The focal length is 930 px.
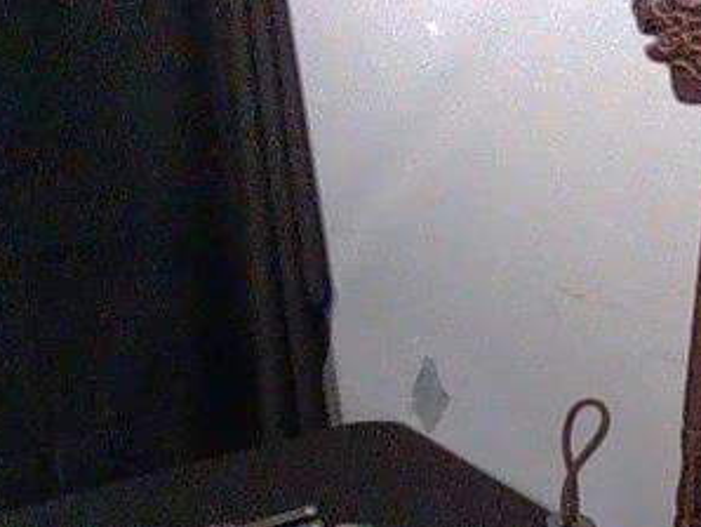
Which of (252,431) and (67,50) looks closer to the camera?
(67,50)

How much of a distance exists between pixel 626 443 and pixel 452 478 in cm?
20.1

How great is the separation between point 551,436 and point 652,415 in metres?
0.122

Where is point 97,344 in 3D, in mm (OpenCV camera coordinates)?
(-241, 81, 944)

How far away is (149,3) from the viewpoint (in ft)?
3.095

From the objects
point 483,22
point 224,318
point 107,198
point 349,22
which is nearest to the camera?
point 483,22

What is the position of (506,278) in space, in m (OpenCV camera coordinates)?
(0.123, 0.012, 0.720)

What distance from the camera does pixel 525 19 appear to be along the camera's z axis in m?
0.651

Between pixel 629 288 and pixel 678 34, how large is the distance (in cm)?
29.4

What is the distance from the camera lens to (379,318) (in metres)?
0.923

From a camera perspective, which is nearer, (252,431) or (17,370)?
(17,370)

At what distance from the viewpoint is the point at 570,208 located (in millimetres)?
639

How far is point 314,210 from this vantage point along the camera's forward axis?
995mm

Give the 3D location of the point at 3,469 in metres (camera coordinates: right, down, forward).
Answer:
(-0.321, 0.195, 0.911)

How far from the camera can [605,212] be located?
60.7 centimetres

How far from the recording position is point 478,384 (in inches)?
30.76

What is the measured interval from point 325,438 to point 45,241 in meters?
0.314

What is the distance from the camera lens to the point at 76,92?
3.008 feet

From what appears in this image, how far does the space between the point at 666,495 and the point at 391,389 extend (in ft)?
1.256

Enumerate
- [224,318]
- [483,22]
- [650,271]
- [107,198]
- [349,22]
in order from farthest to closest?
1. [224,318]
2. [107,198]
3. [349,22]
4. [483,22]
5. [650,271]

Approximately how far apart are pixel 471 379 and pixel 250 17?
0.428m

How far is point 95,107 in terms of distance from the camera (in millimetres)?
926

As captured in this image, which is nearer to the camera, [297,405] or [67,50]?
[67,50]
